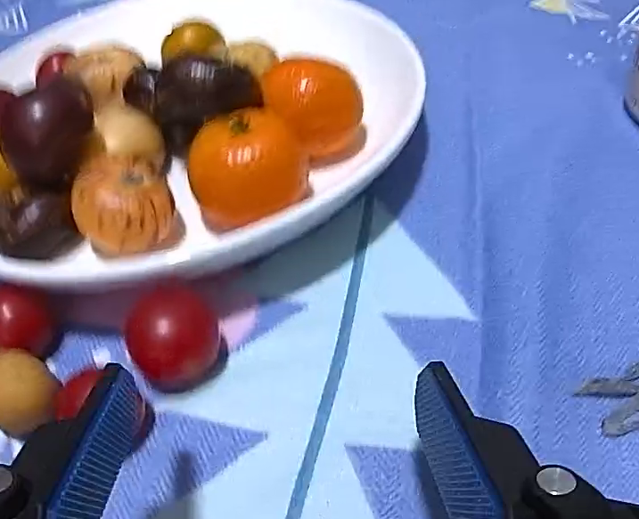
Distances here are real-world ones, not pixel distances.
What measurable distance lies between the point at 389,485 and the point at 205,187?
116 mm

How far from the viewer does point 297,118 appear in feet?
0.688

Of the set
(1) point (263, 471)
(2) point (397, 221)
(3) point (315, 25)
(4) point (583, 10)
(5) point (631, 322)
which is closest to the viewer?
(1) point (263, 471)

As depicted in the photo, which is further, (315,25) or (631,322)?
(315,25)

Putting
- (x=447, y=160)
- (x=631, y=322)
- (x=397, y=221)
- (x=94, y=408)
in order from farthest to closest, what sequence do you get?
(x=447, y=160) → (x=397, y=221) → (x=631, y=322) → (x=94, y=408)

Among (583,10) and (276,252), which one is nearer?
(276,252)

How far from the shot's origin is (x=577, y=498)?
0.239 ft

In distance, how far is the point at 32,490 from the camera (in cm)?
7.3

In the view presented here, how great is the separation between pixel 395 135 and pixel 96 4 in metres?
0.372

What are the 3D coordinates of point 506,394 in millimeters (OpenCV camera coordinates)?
(59, 43, 162)

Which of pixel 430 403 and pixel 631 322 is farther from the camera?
pixel 631 322

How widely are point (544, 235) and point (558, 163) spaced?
0.173 ft

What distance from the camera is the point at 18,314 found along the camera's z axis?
0.545 feet

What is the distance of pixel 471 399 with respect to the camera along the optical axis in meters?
0.164

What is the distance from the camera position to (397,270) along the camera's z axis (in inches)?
7.96

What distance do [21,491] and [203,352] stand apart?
0.301ft

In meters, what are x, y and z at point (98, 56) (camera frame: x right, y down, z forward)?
(-0.115, -0.106, 0.258)

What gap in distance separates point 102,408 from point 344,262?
0.123 m

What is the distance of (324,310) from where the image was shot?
0.192m

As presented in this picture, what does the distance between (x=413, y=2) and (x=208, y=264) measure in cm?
30.1

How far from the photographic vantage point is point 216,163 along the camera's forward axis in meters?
0.184

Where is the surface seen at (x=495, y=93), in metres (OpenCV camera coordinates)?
(0.098, -0.090, 0.284)

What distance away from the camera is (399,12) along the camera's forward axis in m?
0.365
